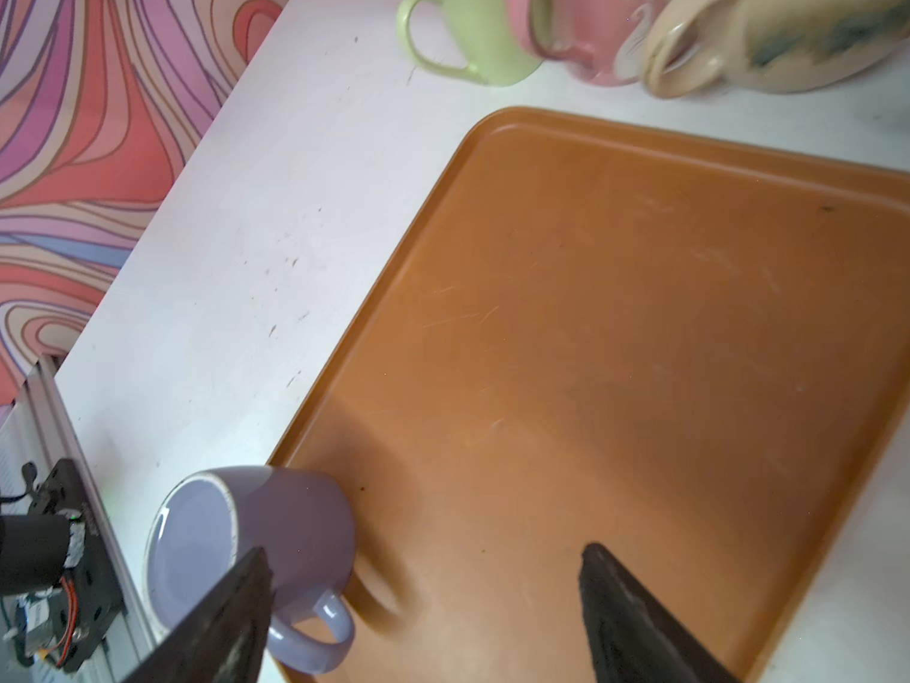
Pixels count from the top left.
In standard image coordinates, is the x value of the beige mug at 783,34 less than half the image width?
No

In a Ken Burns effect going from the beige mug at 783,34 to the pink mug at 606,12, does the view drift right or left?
Left

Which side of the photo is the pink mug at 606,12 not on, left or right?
Left

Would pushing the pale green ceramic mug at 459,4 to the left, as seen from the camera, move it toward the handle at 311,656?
Yes

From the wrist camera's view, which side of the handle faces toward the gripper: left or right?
Right

